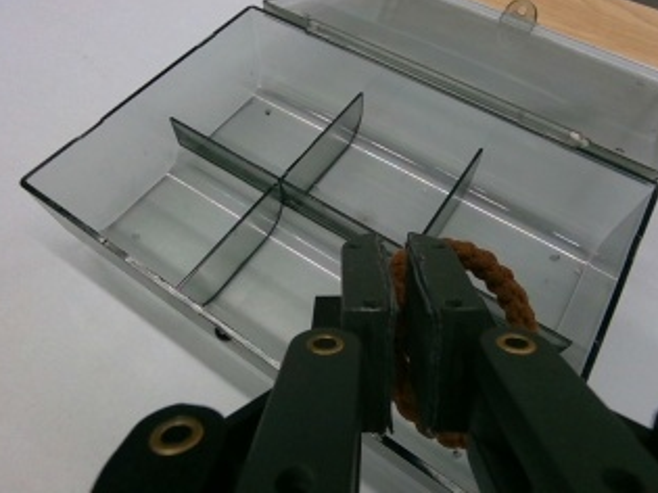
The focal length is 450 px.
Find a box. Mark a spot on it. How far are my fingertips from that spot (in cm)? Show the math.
Where the fingertips would meet: pixel (387, 277), depth ≈ 11.2 cm
Box: pixel (387, 113), depth ≈ 20.4 cm
Forward = object depth - fingertip depth = 20.4 - 11.2 = 9.2 cm
Right of the fingertips ≈ 0.7 cm
Down from the fingertips ≈ -6.7 cm
Total distance = √(forward² + right² + down²) = √(9.2² + 0.7² + (-6.7)²) = 11.4 cm
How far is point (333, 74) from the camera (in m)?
0.206
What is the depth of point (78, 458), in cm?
14.8
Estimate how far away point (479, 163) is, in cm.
19.4
